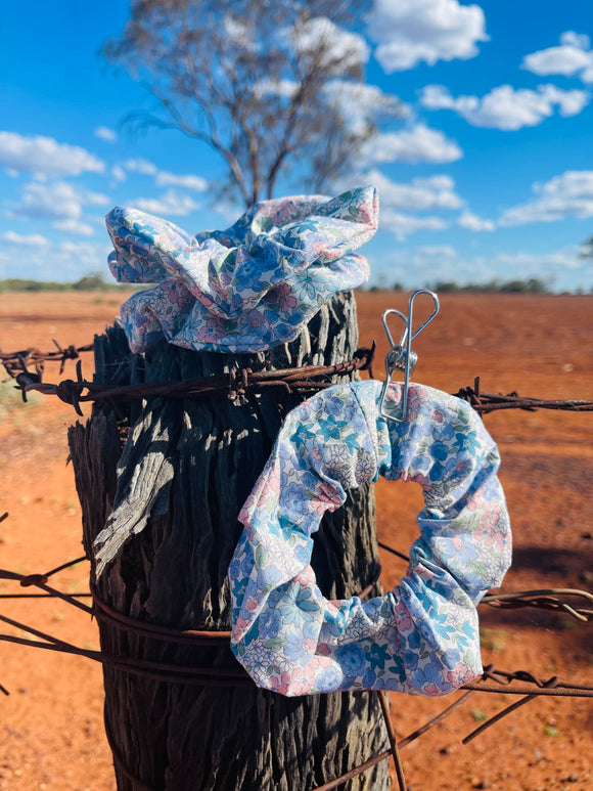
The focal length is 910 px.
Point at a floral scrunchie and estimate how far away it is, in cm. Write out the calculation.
Position in the image: (438, 559)
Edges: (315, 691), (431, 390)
Apparent size = √((431 − 315)² + (691 − 390)²) = 323 px
True size ≈ 13.8 cm
Distance from the camera = focal length × true size / apparent size = 910 × 13.8 / 323 = 38.9 cm
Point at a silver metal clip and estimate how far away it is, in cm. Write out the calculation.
Position in the image: (403, 352)
Edges: (389, 420), (418, 289)
Apparent size = √((418 − 389)² + (420 − 289)²) = 134 px
True size ≈ 5.9 cm
Distance from the camera = focal length × true size / apparent size = 910 × 5.9 / 134 = 40.1 cm
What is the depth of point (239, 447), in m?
0.43
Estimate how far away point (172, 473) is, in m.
0.43
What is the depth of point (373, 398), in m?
0.40
